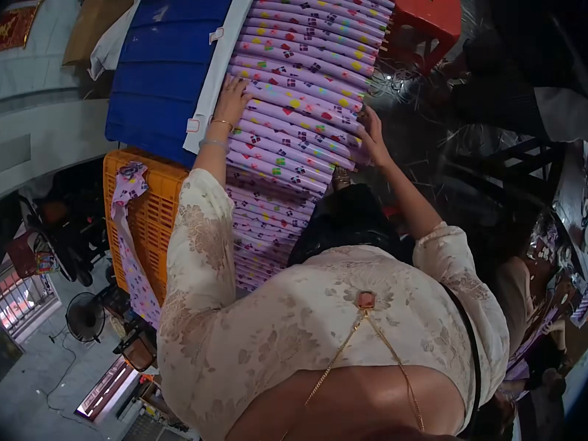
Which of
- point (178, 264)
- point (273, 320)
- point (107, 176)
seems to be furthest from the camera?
point (107, 176)

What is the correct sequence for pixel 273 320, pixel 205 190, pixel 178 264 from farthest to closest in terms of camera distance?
pixel 205 190, pixel 178 264, pixel 273 320

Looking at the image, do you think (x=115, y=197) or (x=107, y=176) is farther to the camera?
(x=107, y=176)

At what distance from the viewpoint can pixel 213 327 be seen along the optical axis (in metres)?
0.190

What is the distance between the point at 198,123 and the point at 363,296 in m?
0.477

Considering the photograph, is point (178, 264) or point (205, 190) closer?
point (178, 264)

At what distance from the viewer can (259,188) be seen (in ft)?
2.913

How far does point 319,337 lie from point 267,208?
2.449 feet

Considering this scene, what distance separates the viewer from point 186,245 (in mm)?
261

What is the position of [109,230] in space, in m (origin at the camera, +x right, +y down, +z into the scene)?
(-0.724, 0.035, 0.668)

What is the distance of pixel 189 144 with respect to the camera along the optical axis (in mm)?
456

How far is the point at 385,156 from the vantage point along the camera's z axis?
17.73 inches

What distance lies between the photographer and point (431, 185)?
116.0cm

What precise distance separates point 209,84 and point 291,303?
18.21 inches

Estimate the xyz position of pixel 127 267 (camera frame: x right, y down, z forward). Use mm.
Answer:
(-585, 164, 625)

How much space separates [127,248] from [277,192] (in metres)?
0.599

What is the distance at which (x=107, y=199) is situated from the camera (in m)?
0.604

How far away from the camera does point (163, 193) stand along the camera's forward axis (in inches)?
21.70

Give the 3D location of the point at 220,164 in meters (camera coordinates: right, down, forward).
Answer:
(-0.135, -0.106, 0.396)

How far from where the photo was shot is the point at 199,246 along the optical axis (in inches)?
10.33

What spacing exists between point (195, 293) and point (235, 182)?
0.725 metres

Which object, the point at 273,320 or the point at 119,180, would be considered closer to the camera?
the point at 273,320

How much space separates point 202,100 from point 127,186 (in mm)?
310
